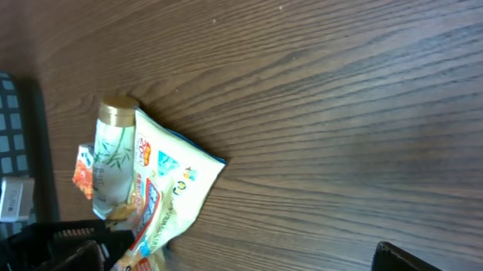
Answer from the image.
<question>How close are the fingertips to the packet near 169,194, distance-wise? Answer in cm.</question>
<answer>About 23.8 centimetres</answer>
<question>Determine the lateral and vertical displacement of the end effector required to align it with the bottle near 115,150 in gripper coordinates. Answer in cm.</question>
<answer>Left by 15.7 centimetres, down by 7.5 centimetres</answer>
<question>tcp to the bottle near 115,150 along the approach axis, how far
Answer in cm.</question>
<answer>About 25.8 centimetres</answer>
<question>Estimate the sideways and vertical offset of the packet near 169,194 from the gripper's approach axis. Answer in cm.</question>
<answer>Left by 7.6 centimetres, down by 10.4 centimetres</answer>
